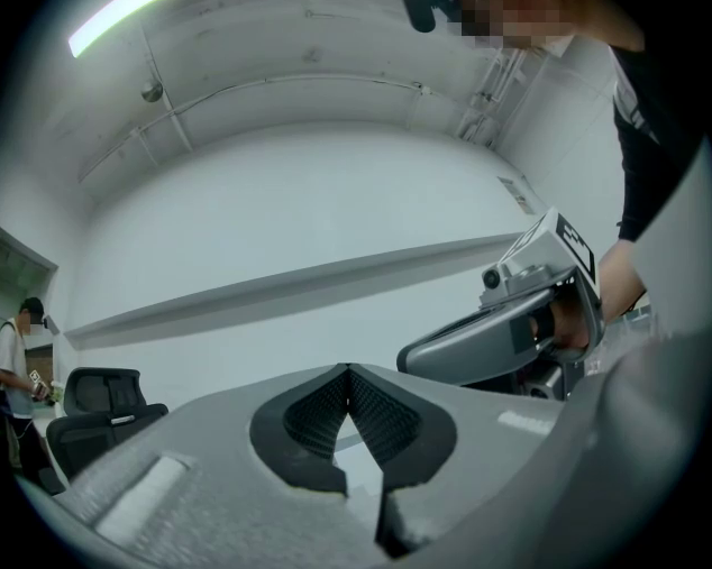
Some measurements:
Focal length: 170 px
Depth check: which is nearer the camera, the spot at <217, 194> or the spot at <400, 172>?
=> The spot at <217, 194>
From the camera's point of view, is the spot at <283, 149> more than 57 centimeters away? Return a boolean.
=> True
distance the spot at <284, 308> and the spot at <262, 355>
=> Roughly 25.9 centimeters
